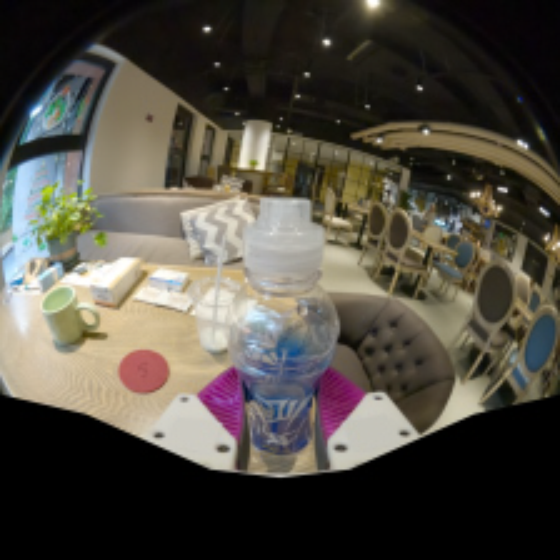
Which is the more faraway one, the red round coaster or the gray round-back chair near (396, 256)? the gray round-back chair
